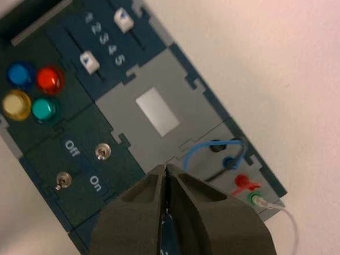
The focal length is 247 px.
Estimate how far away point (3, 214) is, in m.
0.366
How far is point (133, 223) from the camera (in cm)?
7.4
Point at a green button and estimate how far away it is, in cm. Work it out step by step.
Location: (45, 109)
Edges: (32, 109), (55, 109)
Apparent span = 55 - 32 = 23 px
Physical span: about 2.5 cm
Distance from the camera = focal length * physical span / apparent span = 247 * 2.5 / 23 = 26.8 cm
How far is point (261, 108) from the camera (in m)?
0.340
